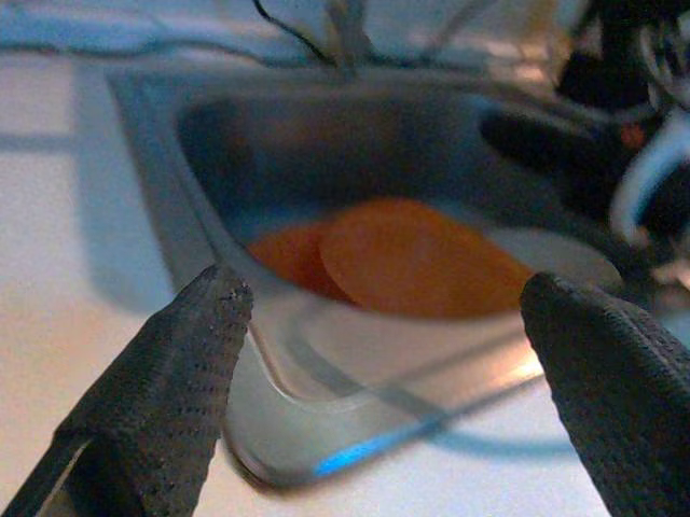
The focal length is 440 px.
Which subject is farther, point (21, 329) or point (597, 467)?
point (21, 329)

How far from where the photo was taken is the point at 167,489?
0.06 m

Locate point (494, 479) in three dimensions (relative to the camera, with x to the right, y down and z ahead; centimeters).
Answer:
(5.0, 7.4, 14.8)

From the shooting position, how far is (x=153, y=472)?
0.06 metres

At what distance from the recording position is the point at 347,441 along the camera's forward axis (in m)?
0.14

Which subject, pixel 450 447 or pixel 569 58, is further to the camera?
pixel 569 58

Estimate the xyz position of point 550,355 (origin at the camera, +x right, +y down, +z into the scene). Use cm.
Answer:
(4.2, 1.9, 9.0)

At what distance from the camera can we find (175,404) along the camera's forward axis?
0.07 meters

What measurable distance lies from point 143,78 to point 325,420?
0.40 m

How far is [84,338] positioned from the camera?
6.43 inches

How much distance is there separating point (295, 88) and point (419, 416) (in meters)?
0.40

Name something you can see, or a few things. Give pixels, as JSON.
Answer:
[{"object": "orange plates", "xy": [415, 260]}]

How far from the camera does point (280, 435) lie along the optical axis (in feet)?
0.46

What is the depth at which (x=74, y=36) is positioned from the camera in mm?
415

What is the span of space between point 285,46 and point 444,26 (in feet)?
0.80

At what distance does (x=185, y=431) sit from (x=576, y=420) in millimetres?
69

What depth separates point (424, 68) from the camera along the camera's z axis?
0.61m

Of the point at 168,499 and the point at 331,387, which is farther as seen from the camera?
the point at 331,387
